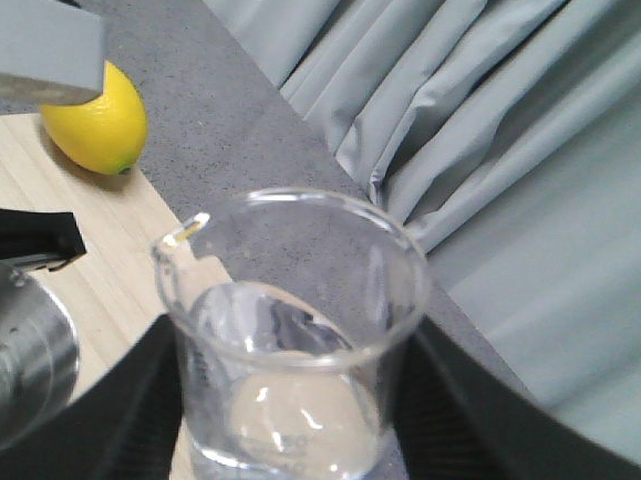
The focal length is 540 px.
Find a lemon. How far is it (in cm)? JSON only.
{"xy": [101, 132], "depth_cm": 34.6}
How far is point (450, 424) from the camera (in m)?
0.08
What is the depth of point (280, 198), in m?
0.19
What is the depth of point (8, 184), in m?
0.33
